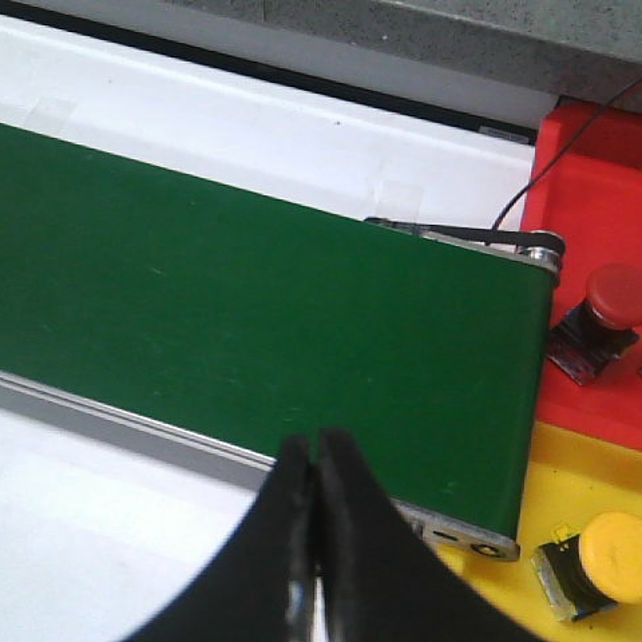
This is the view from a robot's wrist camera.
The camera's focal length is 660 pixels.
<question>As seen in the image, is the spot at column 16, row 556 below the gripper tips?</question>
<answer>Yes</answer>
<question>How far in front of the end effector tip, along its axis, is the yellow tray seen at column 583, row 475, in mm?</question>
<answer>218 mm</answer>
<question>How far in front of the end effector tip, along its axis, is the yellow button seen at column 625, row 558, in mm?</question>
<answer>128 mm</answer>
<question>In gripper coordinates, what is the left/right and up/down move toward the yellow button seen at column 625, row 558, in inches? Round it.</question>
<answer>Right 5 in and down 5 in</answer>
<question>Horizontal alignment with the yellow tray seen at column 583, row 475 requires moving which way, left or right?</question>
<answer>Right</answer>
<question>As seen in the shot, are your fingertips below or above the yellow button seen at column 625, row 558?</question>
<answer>Above</answer>
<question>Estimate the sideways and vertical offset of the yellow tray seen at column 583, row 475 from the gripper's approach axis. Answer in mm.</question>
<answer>Right 149 mm and down 148 mm</answer>
